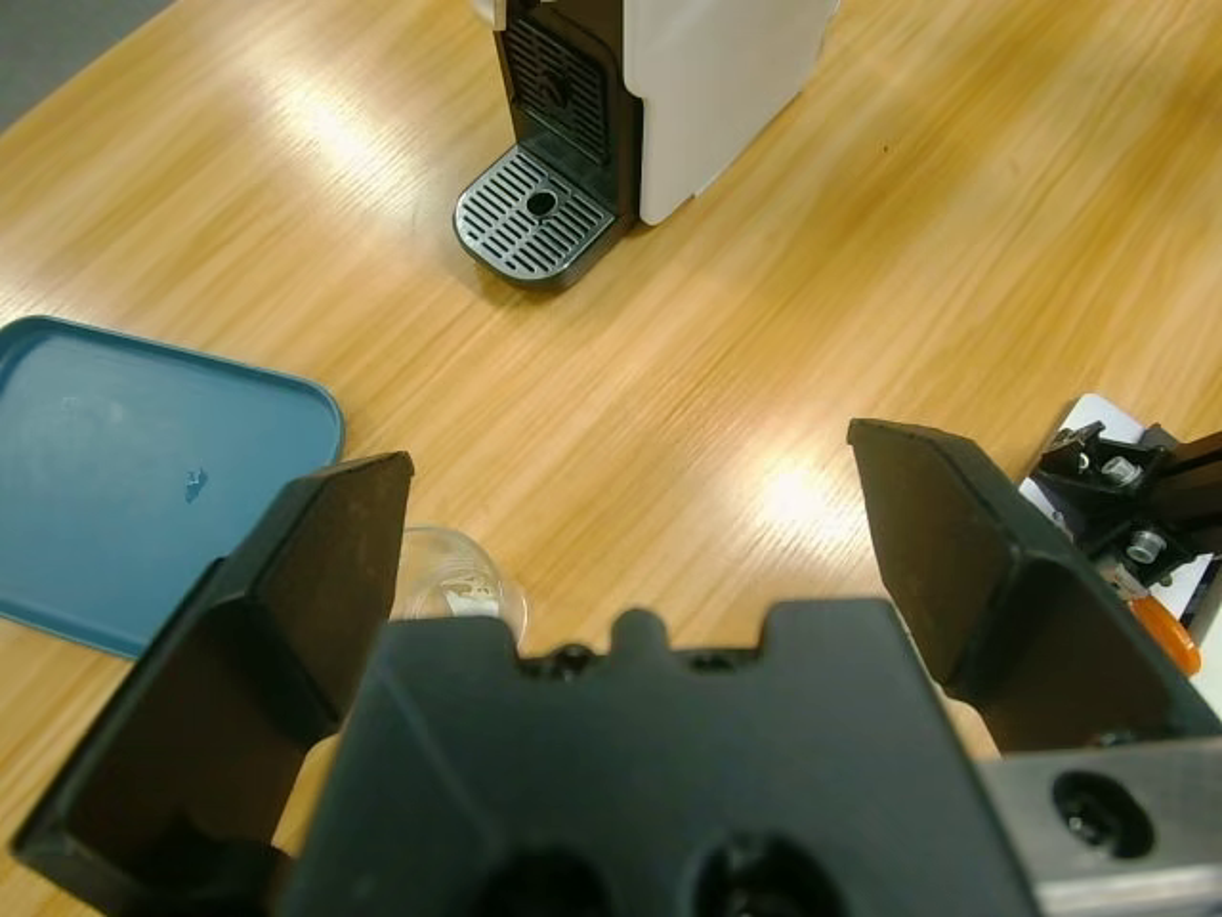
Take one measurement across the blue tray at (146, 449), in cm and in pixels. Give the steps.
Real span: about 17.6 cm
Edge pixels: (108, 650), (180, 351)
Apparent span = sqrt((180 - 108)^2 + (650 - 351)^2) = 308 px
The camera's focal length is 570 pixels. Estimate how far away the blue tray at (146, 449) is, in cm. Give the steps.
Distance from the camera = focal length * real span / apparent span = 570 * 17.6 / 308 = 32.6 cm
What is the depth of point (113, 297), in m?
0.354
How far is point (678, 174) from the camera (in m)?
0.342
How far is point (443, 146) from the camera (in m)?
0.387
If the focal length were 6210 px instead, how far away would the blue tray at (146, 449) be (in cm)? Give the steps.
Distance from the camera = focal length * real span / apparent span = 6210 * 17.6 / 308 = 354.9 cm
